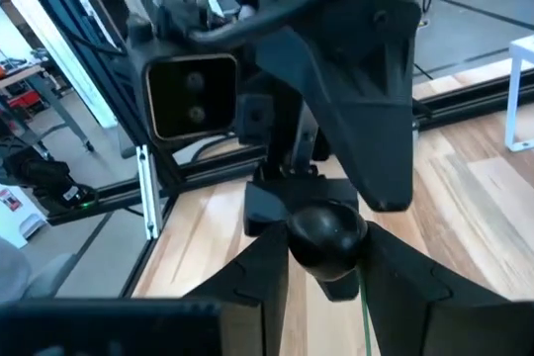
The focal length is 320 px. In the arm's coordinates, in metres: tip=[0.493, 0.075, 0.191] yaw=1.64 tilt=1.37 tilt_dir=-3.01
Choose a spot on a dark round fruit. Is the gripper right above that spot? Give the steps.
Dark round fruit: pixel (325, 232)
Going straight down, the gripper lands at: (326, 232)
Error right in the picture: about 0.002 m
Error up in the picture: about -0.013 m
Picture right, in the arm's axes = (cos(yaw), sin(yaw)) = (cos(1.64), sin(1.64)) = (-0.069, 0.998)
Picture up, in the arm's axes = (-sin(yaw), cos(yaw)) = (-0.998, -0.069)
Move = error right * picture right + error up * picture up = 0.002 * (-0.069, 0.998) + (-0.013) * (-0.998, -0.069) = (0.013, 0.003) m
Target = tip + move = (0.493, 0.075) + (0.013, 0.003) = (0.506, 0.078) m
Distance to move = sqrt(0.013^2 + 0.003^2) = 0.013 m
Lined up (within 0.02 m)? 0.013 < 0.02, so yes
